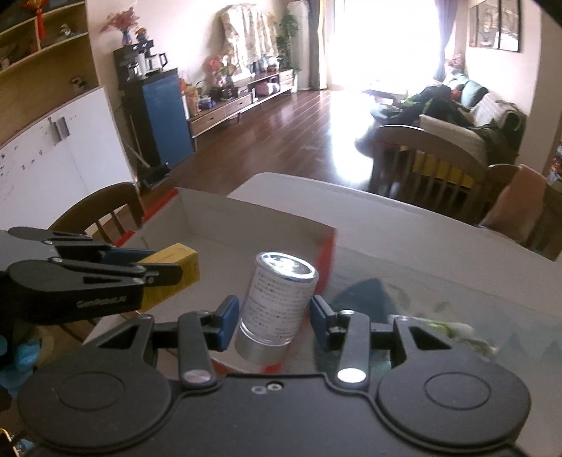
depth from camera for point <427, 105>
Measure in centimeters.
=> 153.5cm
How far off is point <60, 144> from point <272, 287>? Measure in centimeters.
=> 189.6cm
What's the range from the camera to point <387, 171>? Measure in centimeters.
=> 201.9cm
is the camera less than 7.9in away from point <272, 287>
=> Yes
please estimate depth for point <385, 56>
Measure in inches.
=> 125.6in
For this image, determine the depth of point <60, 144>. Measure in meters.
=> 1.200m
